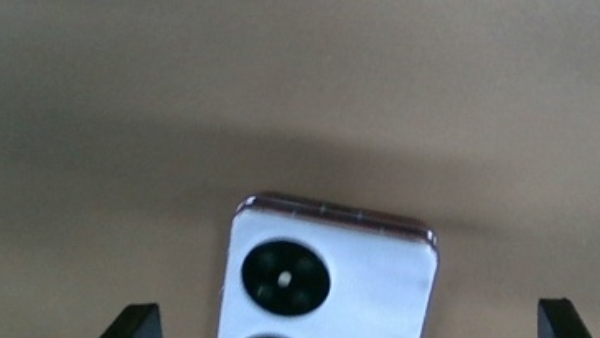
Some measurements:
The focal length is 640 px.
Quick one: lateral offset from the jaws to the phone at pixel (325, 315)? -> It's 1.2 cm left.
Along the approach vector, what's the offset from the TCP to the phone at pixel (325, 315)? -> 5.2 cm more.
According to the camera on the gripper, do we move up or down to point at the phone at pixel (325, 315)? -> Go down to aim at the phone at pixel (325, 315).
